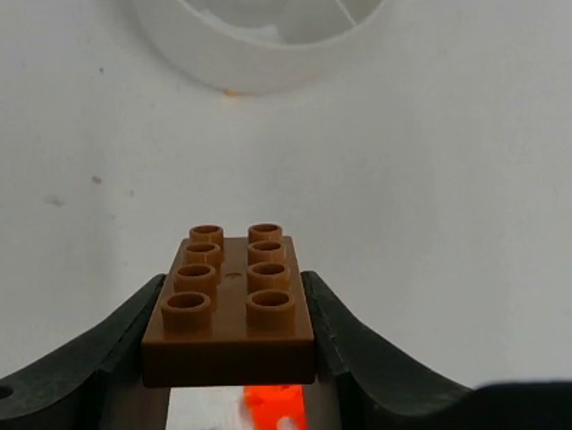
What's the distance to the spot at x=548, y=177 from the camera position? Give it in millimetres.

I'd say 441 millimetres.

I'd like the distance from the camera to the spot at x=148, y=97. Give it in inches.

Around 14.0 inches.

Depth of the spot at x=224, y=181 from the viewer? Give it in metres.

0.363 metres from the camera.

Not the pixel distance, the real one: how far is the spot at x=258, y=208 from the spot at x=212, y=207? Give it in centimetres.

I get 3.0 centimetres.

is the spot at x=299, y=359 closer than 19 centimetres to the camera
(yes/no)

Yes

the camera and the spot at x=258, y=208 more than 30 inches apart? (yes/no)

No

